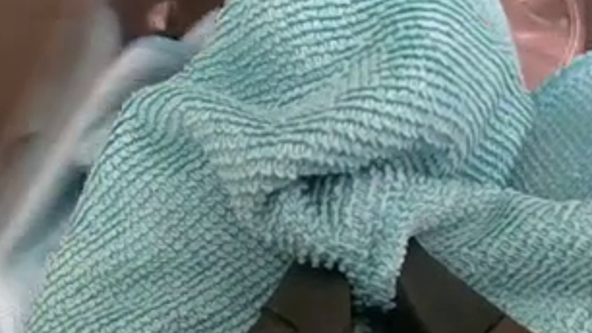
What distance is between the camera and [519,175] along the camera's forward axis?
0.365 feet

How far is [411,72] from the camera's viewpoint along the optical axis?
96 millimetres

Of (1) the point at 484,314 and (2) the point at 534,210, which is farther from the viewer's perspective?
(2) the point at 534,210

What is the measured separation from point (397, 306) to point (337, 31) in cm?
4.6

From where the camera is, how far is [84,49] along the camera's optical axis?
0.740ft

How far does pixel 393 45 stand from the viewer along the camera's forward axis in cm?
9.9

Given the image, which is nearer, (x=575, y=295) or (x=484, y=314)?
(x=484, y=314)

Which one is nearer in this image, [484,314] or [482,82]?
[484,314]

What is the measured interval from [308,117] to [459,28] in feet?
0.098

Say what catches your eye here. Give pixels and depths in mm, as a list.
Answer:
- teal-blue microfiber cloth [364,171]: 95 mm

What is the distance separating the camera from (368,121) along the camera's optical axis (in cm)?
9.2

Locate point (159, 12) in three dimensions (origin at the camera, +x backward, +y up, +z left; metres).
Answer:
(-0.227, 0.056, 0.049)

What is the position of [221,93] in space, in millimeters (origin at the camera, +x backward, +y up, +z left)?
(-106, 12, 12)

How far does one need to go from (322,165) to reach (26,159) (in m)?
0.175

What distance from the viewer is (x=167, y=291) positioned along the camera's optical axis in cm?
9.7

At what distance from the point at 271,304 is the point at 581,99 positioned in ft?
0.228

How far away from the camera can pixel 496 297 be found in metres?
0.097

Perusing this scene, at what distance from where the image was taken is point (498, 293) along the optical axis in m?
0.097
